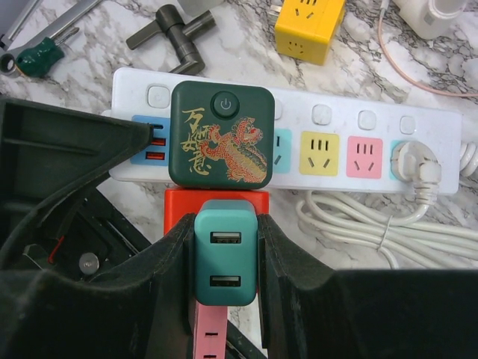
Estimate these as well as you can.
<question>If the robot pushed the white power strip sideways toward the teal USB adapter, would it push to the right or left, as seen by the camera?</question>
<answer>left</answer>
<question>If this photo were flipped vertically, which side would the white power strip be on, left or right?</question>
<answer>right</answer>
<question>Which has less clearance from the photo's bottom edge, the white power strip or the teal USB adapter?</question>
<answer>the teal USB adapter</answer>
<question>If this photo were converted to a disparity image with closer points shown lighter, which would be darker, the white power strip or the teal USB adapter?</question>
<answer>the white power strip</answer>
